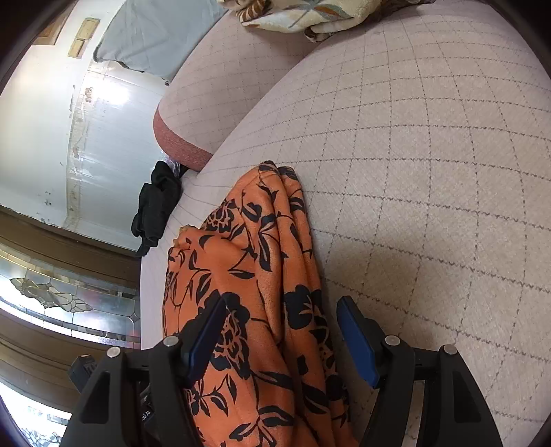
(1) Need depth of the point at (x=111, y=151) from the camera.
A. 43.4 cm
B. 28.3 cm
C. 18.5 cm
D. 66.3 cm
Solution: D
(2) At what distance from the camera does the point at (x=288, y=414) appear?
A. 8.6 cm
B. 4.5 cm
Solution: A
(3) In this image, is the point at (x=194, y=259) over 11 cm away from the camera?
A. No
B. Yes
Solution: B
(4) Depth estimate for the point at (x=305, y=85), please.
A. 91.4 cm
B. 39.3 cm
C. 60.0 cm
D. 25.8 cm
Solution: D
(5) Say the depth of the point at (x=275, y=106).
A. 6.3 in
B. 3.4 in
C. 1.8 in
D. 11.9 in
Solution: D
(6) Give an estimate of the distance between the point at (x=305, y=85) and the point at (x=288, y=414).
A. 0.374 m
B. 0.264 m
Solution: A
